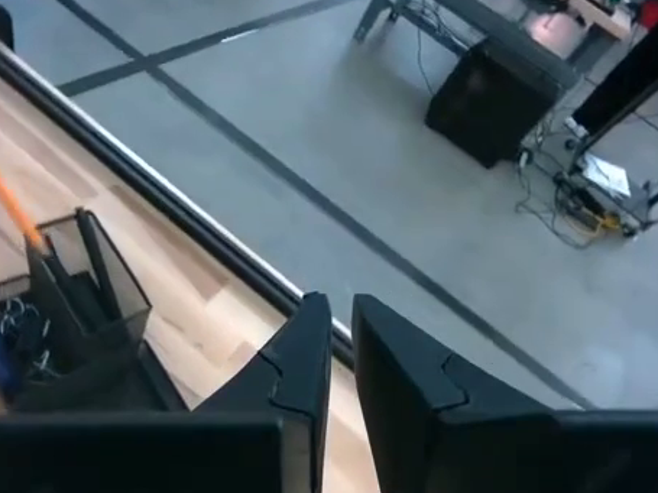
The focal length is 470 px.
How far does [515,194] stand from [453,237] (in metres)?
0.620

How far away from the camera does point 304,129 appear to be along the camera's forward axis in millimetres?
2097

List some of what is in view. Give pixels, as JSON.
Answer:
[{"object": "black mesh organizer", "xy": [62, 328]}]

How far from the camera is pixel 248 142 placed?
190.4 cm

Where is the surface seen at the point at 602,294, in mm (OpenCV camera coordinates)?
(1275, 223, 2255)

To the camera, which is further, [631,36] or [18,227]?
[631,36]

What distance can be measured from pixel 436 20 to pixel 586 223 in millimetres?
1342

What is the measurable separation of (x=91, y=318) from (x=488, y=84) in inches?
84.62

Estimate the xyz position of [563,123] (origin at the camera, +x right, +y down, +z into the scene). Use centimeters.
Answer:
(138.4, -72.9, 283.6)

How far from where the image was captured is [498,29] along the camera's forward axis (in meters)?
2.271

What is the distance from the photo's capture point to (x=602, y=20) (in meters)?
2.050

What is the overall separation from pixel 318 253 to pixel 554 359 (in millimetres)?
1023

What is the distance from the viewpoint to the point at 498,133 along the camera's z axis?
2285 millimetres

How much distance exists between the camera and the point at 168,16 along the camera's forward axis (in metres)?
2.189

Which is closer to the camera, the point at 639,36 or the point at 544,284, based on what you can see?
the point at 544,284

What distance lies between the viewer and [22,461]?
1.31 inches

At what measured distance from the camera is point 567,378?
1.847 meters
